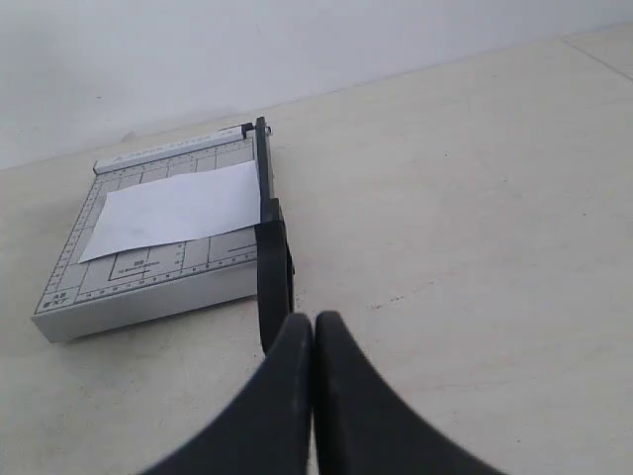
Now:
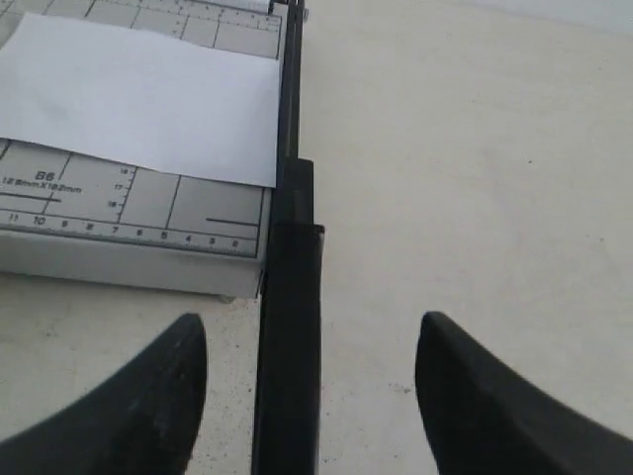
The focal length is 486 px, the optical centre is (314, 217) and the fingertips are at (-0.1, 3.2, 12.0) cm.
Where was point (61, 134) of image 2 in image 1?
[142, 240]
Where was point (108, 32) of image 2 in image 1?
[154, 184]
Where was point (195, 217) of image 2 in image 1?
[222, 252]
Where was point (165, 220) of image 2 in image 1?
[206, 259]
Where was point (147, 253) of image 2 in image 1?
[200, 278]
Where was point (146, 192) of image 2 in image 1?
[193, 250]
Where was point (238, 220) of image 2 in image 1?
[245, 245]
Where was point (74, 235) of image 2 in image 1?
[160, 281]
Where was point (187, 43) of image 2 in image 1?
[199, 172]
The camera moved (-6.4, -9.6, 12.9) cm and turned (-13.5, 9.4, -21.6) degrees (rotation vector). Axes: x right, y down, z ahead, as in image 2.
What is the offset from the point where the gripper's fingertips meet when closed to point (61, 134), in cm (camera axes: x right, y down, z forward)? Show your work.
Same point in image 1: (142, 240)
Lens distortion: small
Without the rotation = (142, 240) rotated by (13.5, -9.4, 21.6) degrees = (67, 35)
Disparity in y = 35 - 134 = -99 px
Pixels from centre = 35 - 217 = -182 px
Depth = (focal length * move down - pixels from centre * move ahead) / disparity = (486 * (-9.6) - (-182) * 12.9) / (-99) = (-4665.6 - (-2347.8)) / (-99) = -2317.8 / (-99) = 23.4 cm
Right of the camera ≈ -12.0 cm
Down from the camera ≈ -4.0 cm
Offset = (right, down, depth) - fingertips = (-12.0, -4.0, 23.4) - (-0.1, 3.2, 12.0) = (-11.9, -7.2, 11.4) cm
Between the fingers? no
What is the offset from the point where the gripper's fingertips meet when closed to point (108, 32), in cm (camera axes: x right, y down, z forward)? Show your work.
Same point in image 1: (154, 184)
Lens distortion: small
Without the rotation = (154, 184) rotated by (13.5, -9.4, 21.6) degrees = (98, -22)
Disparity in y = -22 - 32 = -54 px
Pixels from centre = -22 - 217 = -239 px
Depth = (focal length * move down - pixels from centre * move ahead) / disparity = (486 * (-9.6) - (-239) * 12.9) / (-54) = (-4665.6 - (-3083.1)) / (-54) = -1582.5 / (-54) = 29.3 cm
Right of the camera ≈ -12.3 cm
Down from the camera ≈ -11.1 cm
Offset = (right, down, depth) - fingertips = (-12.3, -11.1, 29.3) - (-0.1, 3.2, 12.0) = (-12.2, -14.3, 17.3) cm
Between the fingers? no
